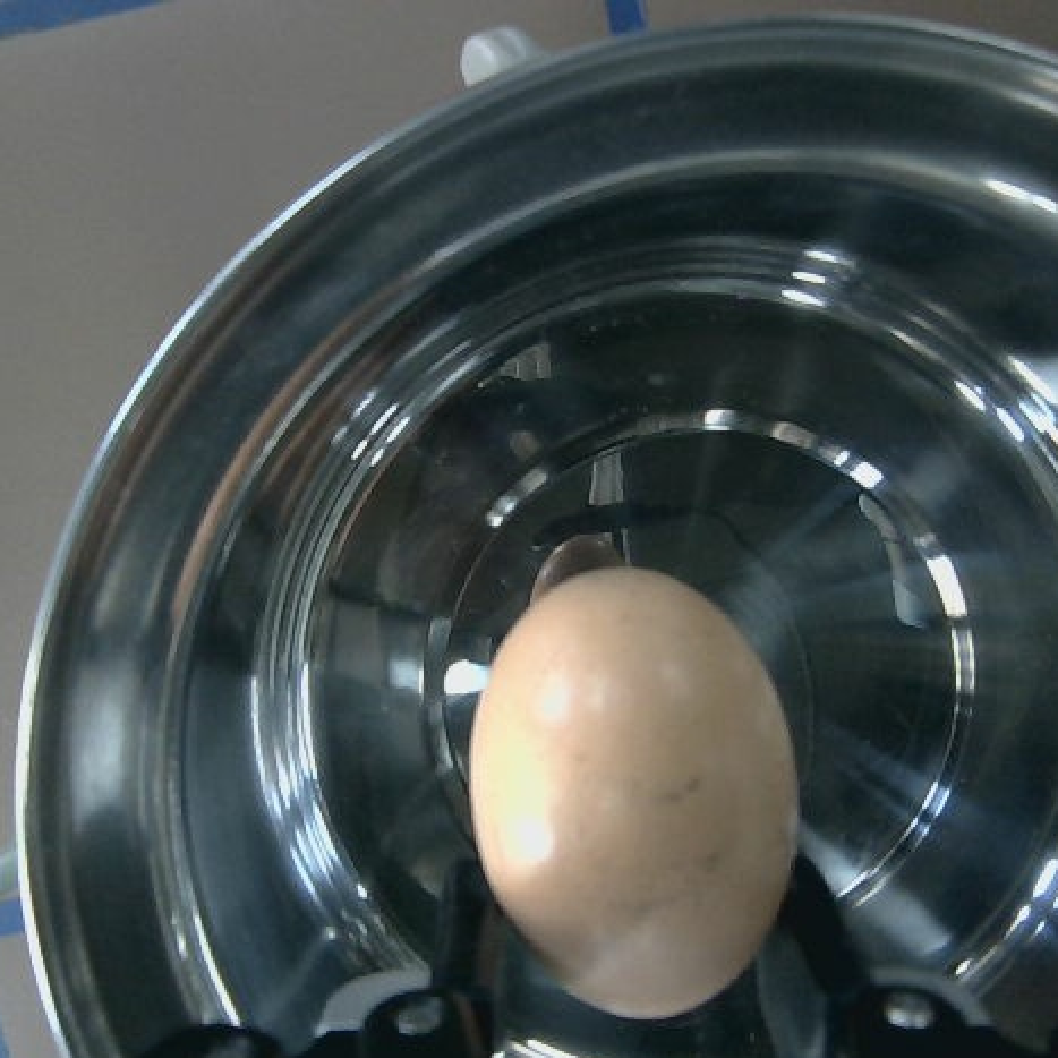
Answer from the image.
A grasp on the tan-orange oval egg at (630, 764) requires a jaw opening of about 4.3 centimeters.
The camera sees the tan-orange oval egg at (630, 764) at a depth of 13.1 centimeters.
